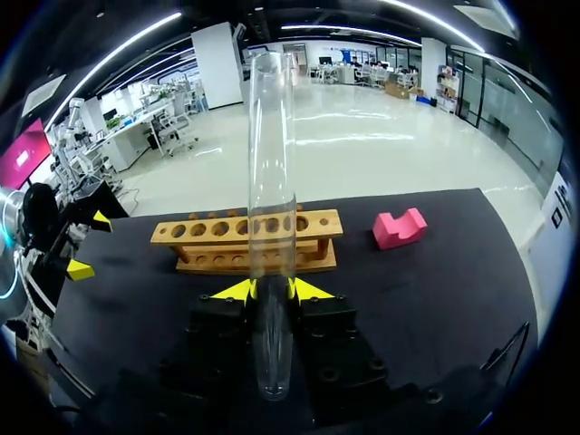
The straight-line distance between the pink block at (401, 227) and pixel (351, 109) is 13 ft.
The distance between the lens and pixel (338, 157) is 7 ft.
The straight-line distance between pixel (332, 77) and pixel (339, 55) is 3 ft.
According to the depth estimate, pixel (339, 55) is 15 ft from the camera.
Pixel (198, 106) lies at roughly 14 ft from the camera.
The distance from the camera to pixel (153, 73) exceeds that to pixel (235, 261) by 12 ft.
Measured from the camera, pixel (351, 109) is 11 ft away.
